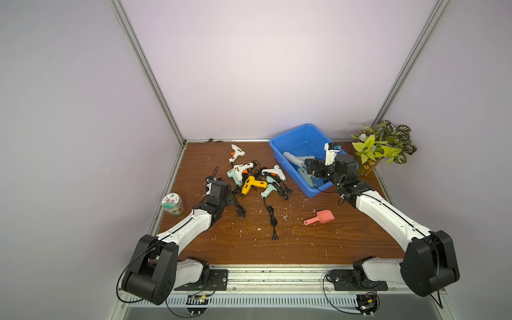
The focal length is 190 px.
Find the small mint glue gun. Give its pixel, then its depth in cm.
(271, 187), 99.3 cm
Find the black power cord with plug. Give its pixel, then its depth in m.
(274, 221), 0.897 m
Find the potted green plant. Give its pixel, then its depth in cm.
(369, 144), 87.2 cm
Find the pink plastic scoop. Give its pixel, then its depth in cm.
(326, 215), 91.2 cm
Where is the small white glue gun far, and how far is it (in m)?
(238, 151), 1.174 m
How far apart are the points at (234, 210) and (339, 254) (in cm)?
49.8
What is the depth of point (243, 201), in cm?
97.9
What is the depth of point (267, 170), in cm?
106.5
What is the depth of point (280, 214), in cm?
92.6
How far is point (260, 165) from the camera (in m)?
1.096
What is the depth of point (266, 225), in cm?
89.5
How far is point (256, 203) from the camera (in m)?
0.968
